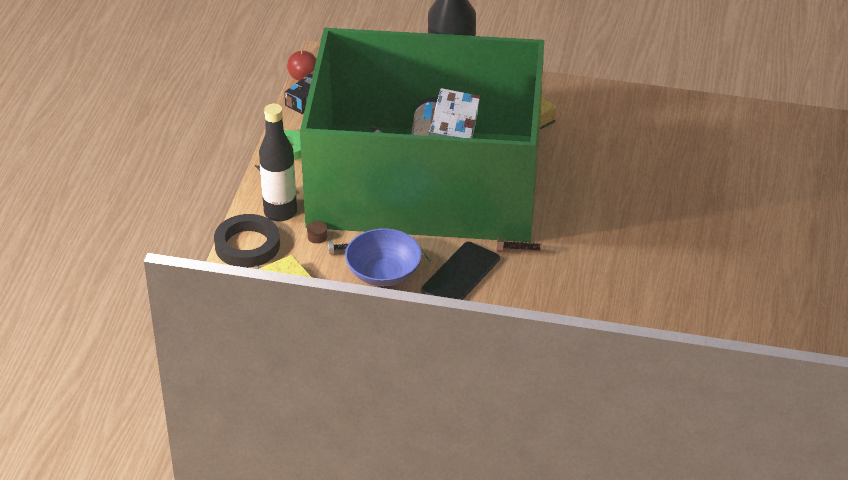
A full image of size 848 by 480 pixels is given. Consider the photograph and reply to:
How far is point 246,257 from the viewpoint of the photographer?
323.2cm

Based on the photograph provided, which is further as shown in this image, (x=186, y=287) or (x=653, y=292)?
(x=653, y=292)

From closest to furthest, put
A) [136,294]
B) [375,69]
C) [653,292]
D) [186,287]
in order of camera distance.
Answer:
[186,287]
[653,292]
[375,69]
[136,294]

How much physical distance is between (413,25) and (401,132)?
1378 millimetres

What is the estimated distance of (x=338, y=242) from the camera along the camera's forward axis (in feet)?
10.811

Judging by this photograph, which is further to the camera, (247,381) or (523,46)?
(523,46)

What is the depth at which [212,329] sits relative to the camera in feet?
9.894

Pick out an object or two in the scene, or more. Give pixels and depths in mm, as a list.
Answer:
- bottle [277,168]: 3254 mm
- phone [461,272]: 3226 mm

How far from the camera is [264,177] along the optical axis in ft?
10.758

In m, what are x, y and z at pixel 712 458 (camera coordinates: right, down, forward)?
(0.457, 0.346, 2.966)

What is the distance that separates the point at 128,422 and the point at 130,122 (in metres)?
0.984

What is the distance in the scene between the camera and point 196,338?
303.8cm

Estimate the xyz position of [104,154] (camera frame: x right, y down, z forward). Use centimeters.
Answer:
(-76.2, -20.4, 446.6)

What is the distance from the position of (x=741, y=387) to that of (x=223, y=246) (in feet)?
3.112

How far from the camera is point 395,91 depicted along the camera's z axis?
3.467 metres

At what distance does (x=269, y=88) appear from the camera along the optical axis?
15.268ft

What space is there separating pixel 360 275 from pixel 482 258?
0.740 ft

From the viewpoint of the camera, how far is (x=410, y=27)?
15.885ft
